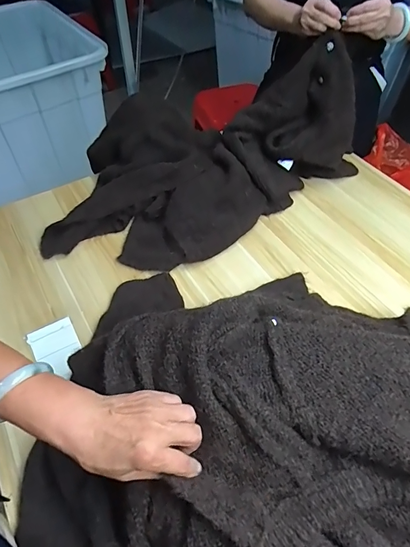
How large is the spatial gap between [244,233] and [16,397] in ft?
1.919

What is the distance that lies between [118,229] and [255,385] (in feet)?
1.781

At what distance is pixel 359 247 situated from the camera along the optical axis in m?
0.800

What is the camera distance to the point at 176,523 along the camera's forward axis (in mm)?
379

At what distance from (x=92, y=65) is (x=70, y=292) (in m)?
0.977

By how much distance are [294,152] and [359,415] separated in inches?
25.34

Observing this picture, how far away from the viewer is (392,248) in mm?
790

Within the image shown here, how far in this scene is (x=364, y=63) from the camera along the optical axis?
3.224 feet

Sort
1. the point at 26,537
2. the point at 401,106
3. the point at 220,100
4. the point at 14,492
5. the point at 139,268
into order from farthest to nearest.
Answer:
the point at 401,106 > the point at 220,100 > the point at 139,268 > the point at 14,492 > the point at 26,537

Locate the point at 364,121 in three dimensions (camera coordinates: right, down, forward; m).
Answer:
(0.474, -0.450, 1.130)

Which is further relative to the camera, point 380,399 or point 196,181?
point 196,181

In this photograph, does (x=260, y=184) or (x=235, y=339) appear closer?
(x=235, y=339)

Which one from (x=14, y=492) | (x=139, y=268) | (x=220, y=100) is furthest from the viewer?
(x=220, y=100)

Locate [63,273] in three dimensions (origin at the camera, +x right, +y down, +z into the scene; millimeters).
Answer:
(-279, -1, 754)

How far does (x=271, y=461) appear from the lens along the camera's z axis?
1.249 feet

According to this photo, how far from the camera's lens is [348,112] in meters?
0.847

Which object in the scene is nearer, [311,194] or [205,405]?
[205,405]

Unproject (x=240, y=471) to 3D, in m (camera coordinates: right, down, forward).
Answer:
(0.036, 0.202, 0.388)

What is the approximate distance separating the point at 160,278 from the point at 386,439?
1.575ft

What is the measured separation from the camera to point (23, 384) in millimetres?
339

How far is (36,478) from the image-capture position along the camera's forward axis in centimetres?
51.7

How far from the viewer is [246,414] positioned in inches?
14.89

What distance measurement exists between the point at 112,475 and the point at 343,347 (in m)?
0.270
